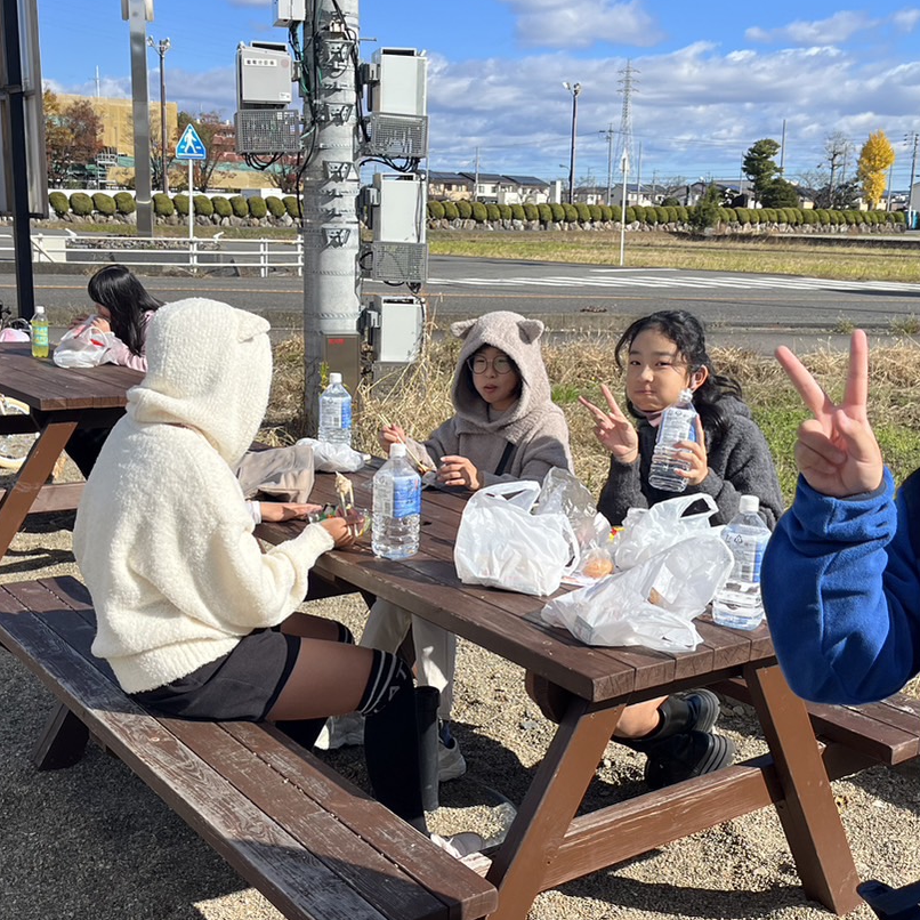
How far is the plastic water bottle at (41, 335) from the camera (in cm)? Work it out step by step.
Edge pixels: (38, 306), (41, 359)
Real size ≈ 30.9 cm
Size in the image = √((41 - 38)² + (359 - 306)²) = 53 px
Focal length ≈ 1210 px
Distance = focal length · real size / size in the image = 1210 · 30.9 / 53 = 705.5 cm
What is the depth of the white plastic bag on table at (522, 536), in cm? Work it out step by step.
Edge pixels: (454, 543), (576, 543)
Real size ≈ 30.8 cm
Size in the image = 576 - 454 = 122 px
Distance = focal length · real size / size in the image = 1210 · 30.8 / 122 = 305.5 cm
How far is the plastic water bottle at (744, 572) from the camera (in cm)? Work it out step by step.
Edge pixels: (745, 495), (736, 629)
Real size ≈ 32.7 cm
Size in the image = √((745 - 736)² + (629 - 495)²) = 134 px
Distance = focal length · real size / size in the image = 1210 · 32.7 / 134 = 295.3 cm
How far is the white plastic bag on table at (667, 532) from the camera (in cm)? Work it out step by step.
Edge pixels: (612, 548), (714, 499)
Real size ≈ 28.7 cm
Size in the image = √((714 - 612)² + (548 - 499)²) = 113 px
Distance = focal length · real size / size in the image = 1210 · 28.7 / 113 = 307.3 cm
